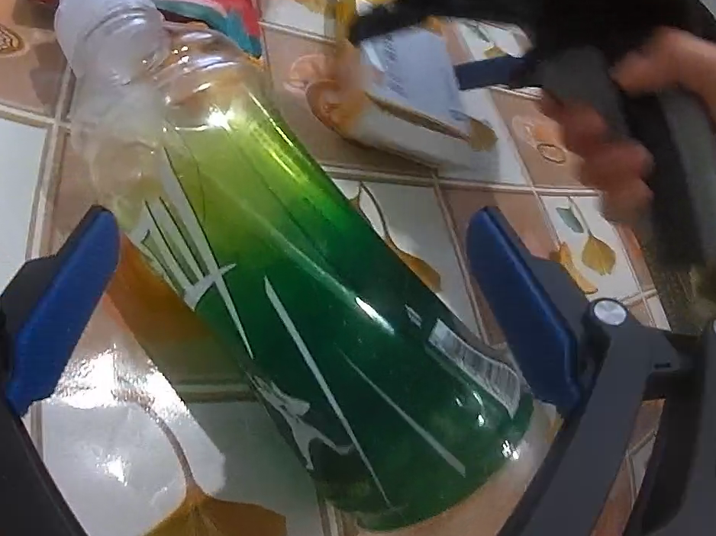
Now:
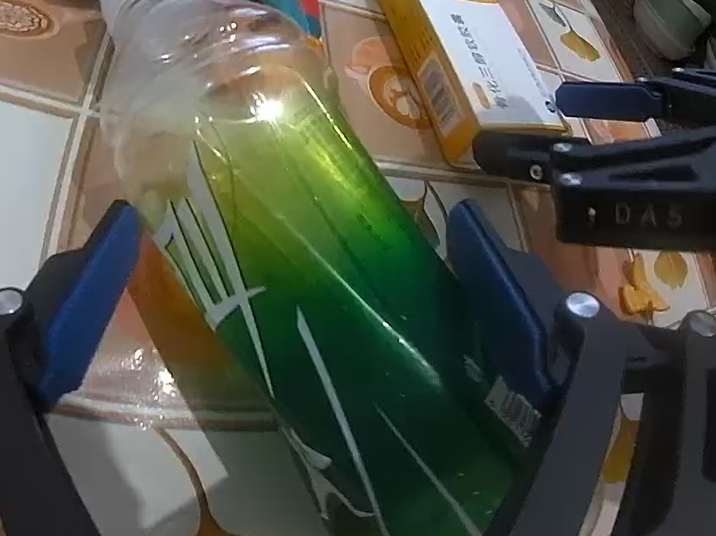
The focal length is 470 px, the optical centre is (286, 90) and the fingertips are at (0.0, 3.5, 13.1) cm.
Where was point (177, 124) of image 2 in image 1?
[145, 134]
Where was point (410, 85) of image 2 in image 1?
[343, 98]
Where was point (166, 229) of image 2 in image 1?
[142, 226]
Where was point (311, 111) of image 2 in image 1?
[260, 120]
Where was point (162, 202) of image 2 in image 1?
[136, 203]
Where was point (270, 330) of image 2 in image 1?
[243, 299]
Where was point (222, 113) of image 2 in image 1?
[184, 122]
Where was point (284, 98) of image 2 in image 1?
[235, 109]
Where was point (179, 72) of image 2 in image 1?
[141, 90]
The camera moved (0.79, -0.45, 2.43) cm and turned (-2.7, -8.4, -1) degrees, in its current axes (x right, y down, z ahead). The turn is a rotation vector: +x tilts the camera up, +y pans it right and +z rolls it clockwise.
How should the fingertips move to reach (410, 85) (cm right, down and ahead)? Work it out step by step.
Match in image 1: (343, 98)
Lens distortion: small
With the camera's turn undone = (343, 98) rotated by (2.7, 8.4, 1) degrees = (415, 77)
Parallax in y = 77 - 85 = -8 px, too small to triangulate
Depth ≈ 23.7 cm
Right of the camera ≈ 6.4 cm
Down from the camera ≈ -0.3 cm
Offset = (right, down, depth) - fingertips = (6.4, -0.3, 23.7) - (0.0, 3.5, 13.1) = (6.4, -3.8, 10.6) cm
Is that point where the fingertips would close? no
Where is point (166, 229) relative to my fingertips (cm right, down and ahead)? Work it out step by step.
Match in image 1: (142, 226)
Lens distortion: small
With the camera's turn undone = (142, 226) rotated by (2.7, 8.4, 1) degrees = (214, 196)
Parallax in x = 214 - 166 = 48 px
Pixels from centre = 214 - 286 = -72 px
Depth = (focal length · move right - pixels from centre · move ahead) / parallax = (470 · 0.79 - (-72) · 2.43) / 48 = (371.3 - (-174.96)) / 48 = 546.26 / 48 = 11.4 cm
Right of the camera ≈ -3.1 cm
Down from the camera ≈ 3.6 cm
Offset = (right, down, depth) - fingertips = (-3.1, 3.6, 11.4) - (0.0, 3.5, 13.1) = (-3.1, 0.1, -1.7) cm
Is that point where the fingertips would close? maybe
